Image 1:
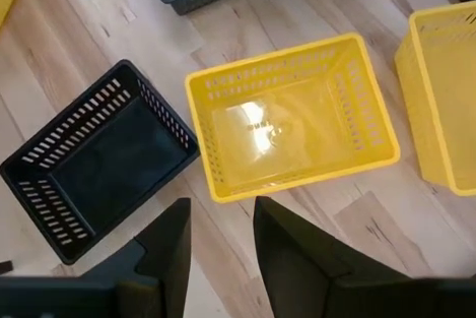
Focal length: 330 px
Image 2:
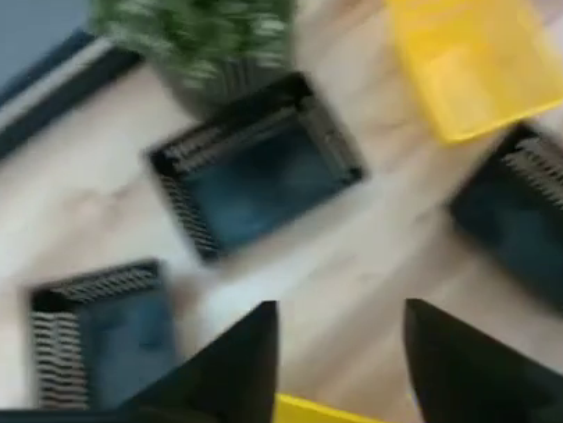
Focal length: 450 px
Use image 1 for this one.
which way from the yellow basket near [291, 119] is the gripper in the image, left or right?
left
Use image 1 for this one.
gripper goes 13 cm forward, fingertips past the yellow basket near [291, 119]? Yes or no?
no
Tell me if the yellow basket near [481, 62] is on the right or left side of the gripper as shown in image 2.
right
